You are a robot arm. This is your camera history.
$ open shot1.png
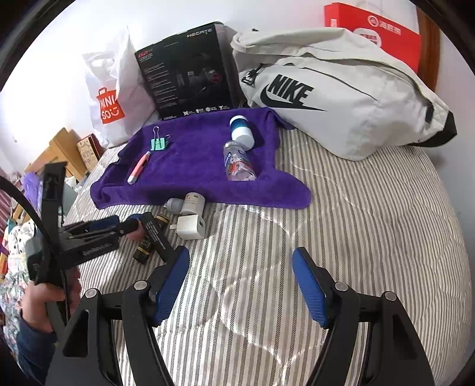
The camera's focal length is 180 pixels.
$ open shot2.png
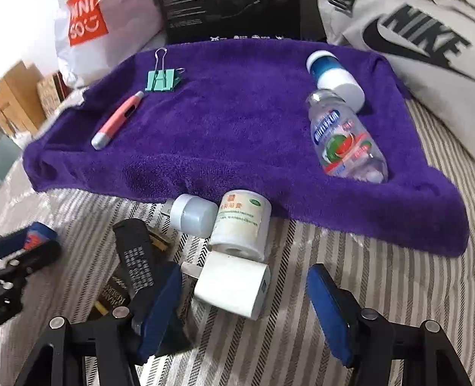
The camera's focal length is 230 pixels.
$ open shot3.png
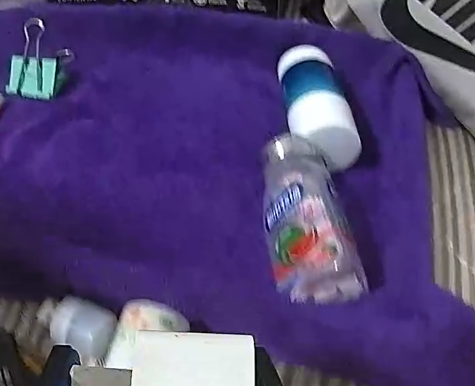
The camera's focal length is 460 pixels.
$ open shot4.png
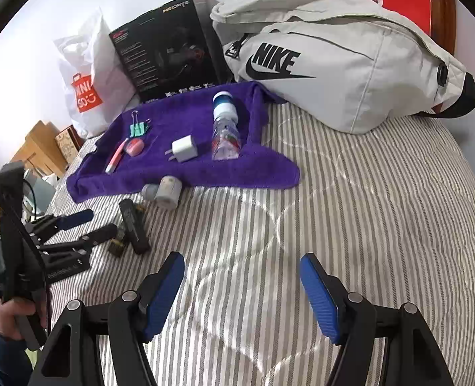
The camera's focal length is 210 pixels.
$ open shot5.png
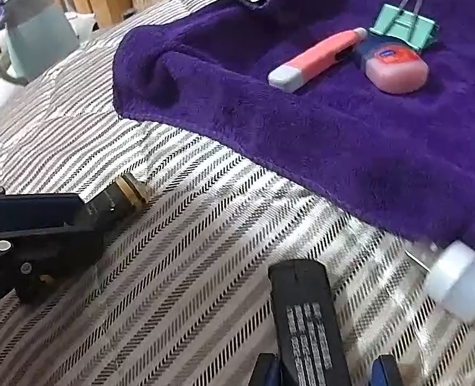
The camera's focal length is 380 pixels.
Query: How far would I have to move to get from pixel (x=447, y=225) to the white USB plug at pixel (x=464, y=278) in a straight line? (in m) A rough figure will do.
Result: 0.02
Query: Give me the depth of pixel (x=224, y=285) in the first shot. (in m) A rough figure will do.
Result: 0.19
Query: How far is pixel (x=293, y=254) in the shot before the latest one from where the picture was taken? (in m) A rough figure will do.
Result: 0.18
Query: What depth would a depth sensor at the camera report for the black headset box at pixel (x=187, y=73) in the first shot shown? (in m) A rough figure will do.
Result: 0.33
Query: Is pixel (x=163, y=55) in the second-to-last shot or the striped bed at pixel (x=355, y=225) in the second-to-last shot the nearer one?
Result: striped bed at pixel (x=355, y=225) in the second-to-last shot
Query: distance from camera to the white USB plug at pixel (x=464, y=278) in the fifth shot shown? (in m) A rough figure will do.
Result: 0.10
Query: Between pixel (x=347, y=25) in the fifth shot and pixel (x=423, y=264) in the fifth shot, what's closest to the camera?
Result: pixel (x=423, y=264) in the fifth shot
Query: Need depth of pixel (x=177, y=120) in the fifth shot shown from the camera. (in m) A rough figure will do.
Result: 0.22
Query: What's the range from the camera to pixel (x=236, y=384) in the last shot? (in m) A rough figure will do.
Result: 0.12
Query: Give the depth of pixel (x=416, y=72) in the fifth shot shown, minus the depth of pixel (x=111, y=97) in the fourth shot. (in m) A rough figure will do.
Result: -0.21
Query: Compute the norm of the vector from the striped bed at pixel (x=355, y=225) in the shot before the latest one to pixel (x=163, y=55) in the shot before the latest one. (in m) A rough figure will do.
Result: 0.46
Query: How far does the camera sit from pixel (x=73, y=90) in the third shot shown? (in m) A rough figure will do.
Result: 0.29
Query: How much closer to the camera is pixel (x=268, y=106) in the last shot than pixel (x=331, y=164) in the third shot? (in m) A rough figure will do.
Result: 0.08
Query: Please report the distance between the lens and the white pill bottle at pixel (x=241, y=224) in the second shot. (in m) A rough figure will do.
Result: 0.11
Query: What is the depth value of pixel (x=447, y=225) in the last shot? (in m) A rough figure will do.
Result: 0.12
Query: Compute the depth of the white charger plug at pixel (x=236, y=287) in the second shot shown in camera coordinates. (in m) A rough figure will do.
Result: 0.10
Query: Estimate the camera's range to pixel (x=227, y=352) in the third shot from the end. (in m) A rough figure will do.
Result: 0.10
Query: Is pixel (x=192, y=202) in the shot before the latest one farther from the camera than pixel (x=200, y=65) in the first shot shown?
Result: no
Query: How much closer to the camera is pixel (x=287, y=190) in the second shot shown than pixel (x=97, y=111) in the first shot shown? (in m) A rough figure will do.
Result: 0.23
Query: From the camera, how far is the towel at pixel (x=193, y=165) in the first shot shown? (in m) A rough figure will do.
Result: 0.31
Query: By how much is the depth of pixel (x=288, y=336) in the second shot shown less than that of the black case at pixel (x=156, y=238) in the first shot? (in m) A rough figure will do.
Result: 0.12
